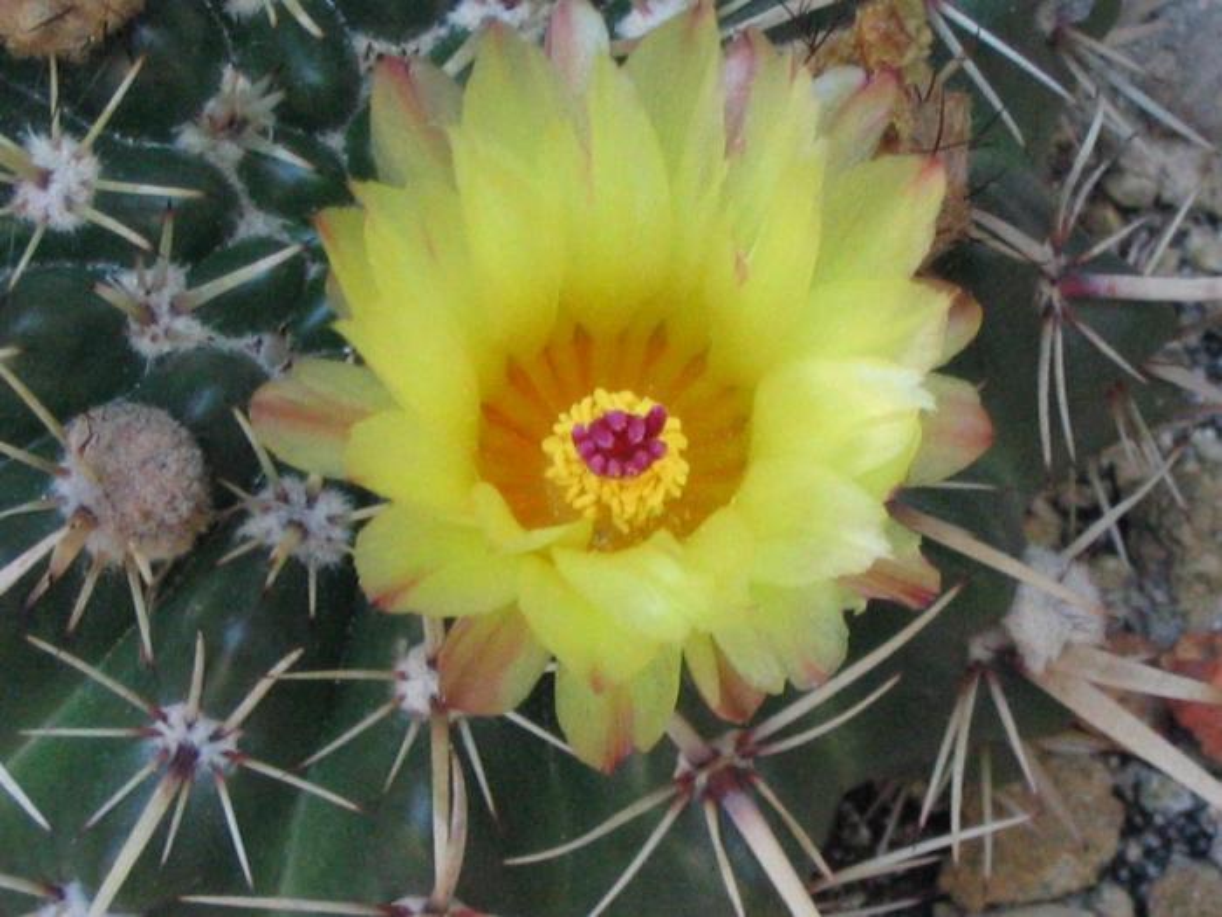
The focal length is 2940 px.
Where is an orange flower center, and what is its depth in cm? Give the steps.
Position in the image: (611, 430)
Edge pixels: (482, 430), (744, 437)
Apparent size = √((744 - 482)² + (437 - 430)²) = 262 px
Real size ≈ 2.1 cm
Distance from the camera = focal length · real size / apparent size = 2940 · 2.1 / 262 = 23.6 cm
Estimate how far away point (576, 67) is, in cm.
22.4
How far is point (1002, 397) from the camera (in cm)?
26.7
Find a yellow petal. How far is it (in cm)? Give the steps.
Position in the image: (767, 205)
Edge pixels: (753, 379), (767, 41)
Apparent size = √((767 - 753)² + (379 - 41)²) = 338 px
Real size ≈ 2.5 cm
Distance from the camera = focal length · real size / apparent size = 2940 · 2.5 / 338 = 21.7 cm
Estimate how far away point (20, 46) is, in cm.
24.6
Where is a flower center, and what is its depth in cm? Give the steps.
Position in the image: (617, 458)
Edge pixels: (552, 427), (681, 489)
Apparent size = √((681 - 552)² + (489 - 427)²) = 143 px
Real size ≈ 1.1 cm
Distance from the camera = focal length · real size / apparent size = 2940 · 1.1 / 143 = 22.6 cm
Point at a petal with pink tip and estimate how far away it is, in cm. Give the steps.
Position in the image: (432, 566)
Edge pixels: (356, 545), (515, 589)
Apparent size = √((515 - 356)² + (589 - 545)²) = 165 px
Real size ≈ 1.2 cm
Distance from the camera = focal length · real size / apparent size = 2940 · 1.2 / 165 = 21.4 cm
